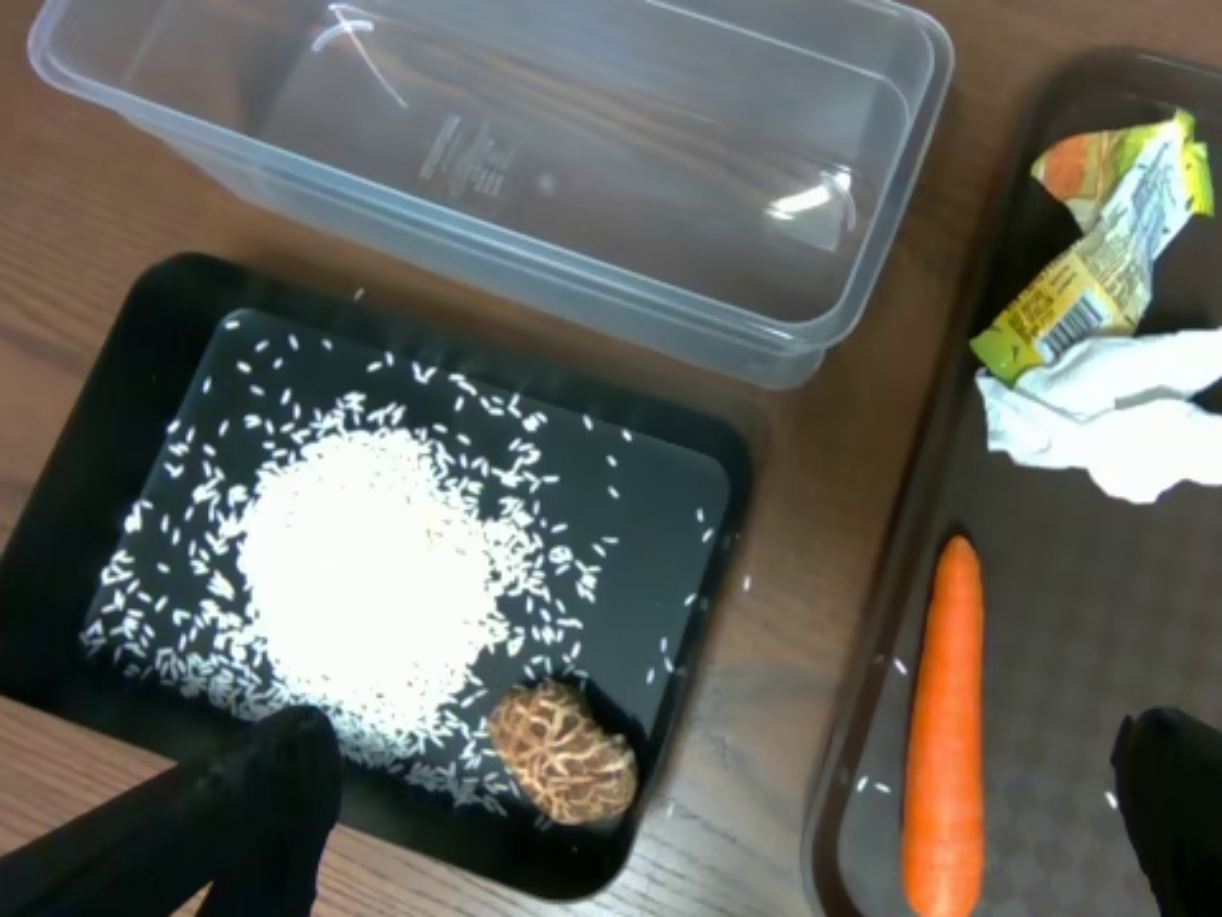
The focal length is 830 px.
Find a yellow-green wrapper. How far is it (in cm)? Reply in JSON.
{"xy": [1106, 230], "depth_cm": 32.4}
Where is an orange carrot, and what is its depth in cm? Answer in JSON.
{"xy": [948, 727], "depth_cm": 31.4}
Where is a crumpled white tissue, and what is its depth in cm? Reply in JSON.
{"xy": [1136, 419], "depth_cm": 32.1}
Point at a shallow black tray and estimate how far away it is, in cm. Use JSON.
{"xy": [67, 510], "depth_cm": 33.7}
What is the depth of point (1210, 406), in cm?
35.3
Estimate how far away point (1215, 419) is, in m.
0.312
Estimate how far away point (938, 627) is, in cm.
32.7
